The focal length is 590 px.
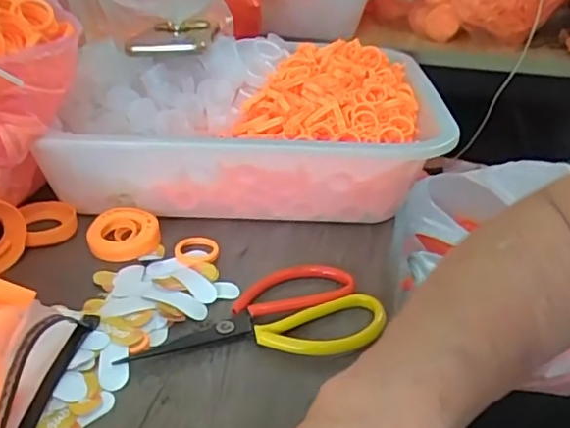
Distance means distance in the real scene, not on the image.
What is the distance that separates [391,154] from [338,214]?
0.076 meters

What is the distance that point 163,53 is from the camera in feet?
1.756

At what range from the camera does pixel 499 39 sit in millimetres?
996

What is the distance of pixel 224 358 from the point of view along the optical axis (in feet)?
1.218

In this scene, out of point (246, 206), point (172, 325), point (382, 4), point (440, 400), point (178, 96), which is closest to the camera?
point (440, 400)

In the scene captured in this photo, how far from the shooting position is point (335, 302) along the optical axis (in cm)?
41.2

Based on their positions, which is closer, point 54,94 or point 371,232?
point 54,94

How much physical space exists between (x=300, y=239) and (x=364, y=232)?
0.184 ft

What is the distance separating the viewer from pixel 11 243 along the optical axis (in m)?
0.454

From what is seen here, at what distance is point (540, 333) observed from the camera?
283 mm

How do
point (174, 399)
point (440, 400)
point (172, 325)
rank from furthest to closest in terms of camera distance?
point (172, 325) > point (174, 399) > point (440, 400)

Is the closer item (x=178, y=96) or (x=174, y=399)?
(x=174, y=399)

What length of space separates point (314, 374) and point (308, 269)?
100 millimetres

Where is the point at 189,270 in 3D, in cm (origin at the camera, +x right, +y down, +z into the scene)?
(-7.3, 4.3, 44.4)

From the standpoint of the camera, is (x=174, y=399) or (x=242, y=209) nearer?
(x=174, y=399)

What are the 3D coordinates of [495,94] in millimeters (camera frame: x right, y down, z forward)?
(346, -196, 977)

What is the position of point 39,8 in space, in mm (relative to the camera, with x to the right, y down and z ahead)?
(-213, -179, 500)

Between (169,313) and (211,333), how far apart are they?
0.116ft

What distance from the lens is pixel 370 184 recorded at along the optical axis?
1.536 ft

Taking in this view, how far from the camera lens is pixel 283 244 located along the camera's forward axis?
0.487 meters

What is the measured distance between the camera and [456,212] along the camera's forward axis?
73.1 cm

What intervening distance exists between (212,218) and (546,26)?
0.790 m

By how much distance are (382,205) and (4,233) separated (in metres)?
0.305
